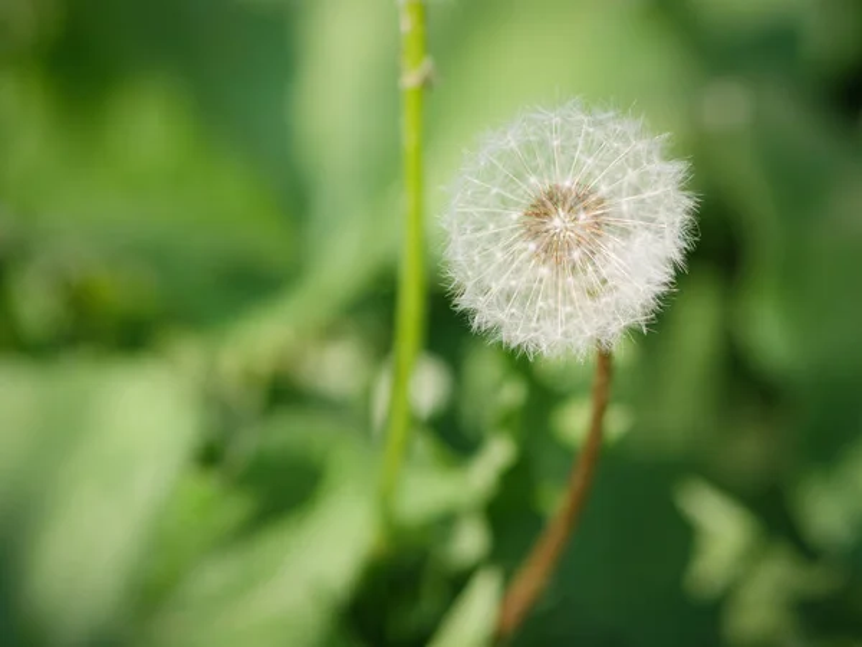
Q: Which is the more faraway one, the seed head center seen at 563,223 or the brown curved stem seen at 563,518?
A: the brown curved stem
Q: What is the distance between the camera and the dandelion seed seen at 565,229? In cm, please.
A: 26.4 centimetres
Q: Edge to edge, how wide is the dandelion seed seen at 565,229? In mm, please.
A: 42 millimetres
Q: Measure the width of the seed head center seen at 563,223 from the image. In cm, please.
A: 1.3 centimetres
